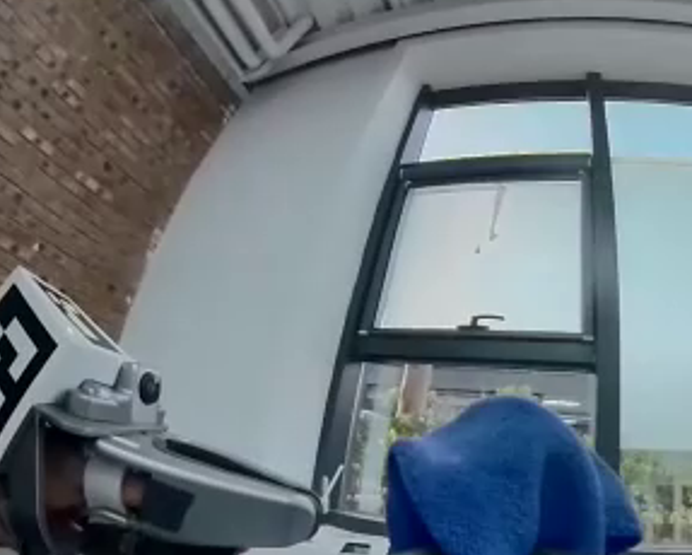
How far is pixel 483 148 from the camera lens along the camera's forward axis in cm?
167.4

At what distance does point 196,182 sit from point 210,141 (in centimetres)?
32.1

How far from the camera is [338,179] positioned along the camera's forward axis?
1.46m

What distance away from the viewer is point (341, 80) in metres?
1.96

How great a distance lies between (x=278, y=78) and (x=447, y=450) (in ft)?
8.86

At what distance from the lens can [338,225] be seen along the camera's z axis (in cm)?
140.2

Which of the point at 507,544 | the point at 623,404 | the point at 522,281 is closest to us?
the point at 507,544

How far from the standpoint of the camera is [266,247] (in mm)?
1451

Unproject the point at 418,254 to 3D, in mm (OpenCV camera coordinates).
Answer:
(287, -99, 1507)

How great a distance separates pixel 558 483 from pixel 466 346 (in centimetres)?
113.6

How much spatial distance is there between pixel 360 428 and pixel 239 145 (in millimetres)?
1577

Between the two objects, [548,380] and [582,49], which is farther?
[582,49]

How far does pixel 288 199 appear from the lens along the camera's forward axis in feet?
5.08

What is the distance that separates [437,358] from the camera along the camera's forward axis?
47.39 inches

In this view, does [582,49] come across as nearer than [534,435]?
No

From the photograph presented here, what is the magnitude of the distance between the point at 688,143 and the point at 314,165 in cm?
167.0

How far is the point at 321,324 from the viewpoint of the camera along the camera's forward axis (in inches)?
50.97

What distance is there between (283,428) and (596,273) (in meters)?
1.12

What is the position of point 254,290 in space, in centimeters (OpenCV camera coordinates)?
(-31.9, 4.1, 135.9)

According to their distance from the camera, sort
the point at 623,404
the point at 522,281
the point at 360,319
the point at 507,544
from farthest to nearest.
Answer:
the point at 360,319, the point at 522,281, the point at 623,404, the point at 507,544

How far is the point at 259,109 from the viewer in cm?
223.1

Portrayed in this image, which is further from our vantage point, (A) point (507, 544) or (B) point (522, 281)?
(B) point (522, 281)

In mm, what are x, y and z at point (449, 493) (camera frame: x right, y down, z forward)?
(24, 56, 82)
